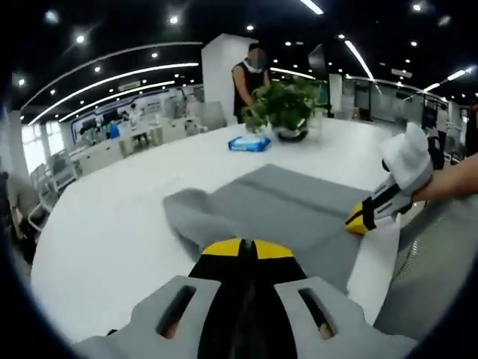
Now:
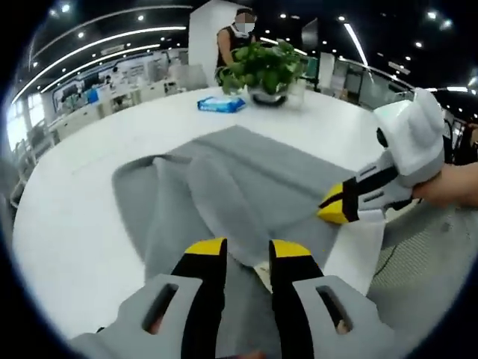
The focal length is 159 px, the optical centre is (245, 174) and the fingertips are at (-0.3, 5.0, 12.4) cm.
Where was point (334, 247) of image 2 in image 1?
[359, 253]
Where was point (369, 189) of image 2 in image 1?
[381, 203]
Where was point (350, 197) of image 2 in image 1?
[368, 211]
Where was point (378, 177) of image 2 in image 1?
[387, 193]
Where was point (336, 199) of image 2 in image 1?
[358, 215]
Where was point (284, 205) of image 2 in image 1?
[319, 226]
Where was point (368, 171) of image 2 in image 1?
[380, 190]
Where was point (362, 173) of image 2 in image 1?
[376, 192]
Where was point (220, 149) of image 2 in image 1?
[261, 187]
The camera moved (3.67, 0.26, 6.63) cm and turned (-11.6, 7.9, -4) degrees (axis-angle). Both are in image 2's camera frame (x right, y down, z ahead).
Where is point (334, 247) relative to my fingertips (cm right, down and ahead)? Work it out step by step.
Same point in image 1: (359, 253)
Lens distortion: too large to triangulate
Estimated depth ≈ 16.2 cm
Right of the camera ≈ 11.2 cm
Down from the camera ≈ 9.2 cm
Offset = (right, down, depth) - fingertips = (11.2, 9.2, 16.2) - (-0.3, 5.0, 12.4) = (11.5, 4.2, 3.8) cm
Between the fingers? no
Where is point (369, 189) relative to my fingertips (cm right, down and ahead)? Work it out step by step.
Same point in image 1: (381, 203)
Lens distortion: too large to triangulate
Estimated depth ≈ 13.8 cm
Right of the camera ≈ 13.9 cm
Down from the camera ≈ 1.7 cm
Offset = (right, down, depth) - fingertips = (13.9, 1.7, 13.8) - (-0.3, 5.0, 12.4) = (14.2, -3.3, 1.4) cm
Between the fingers? no
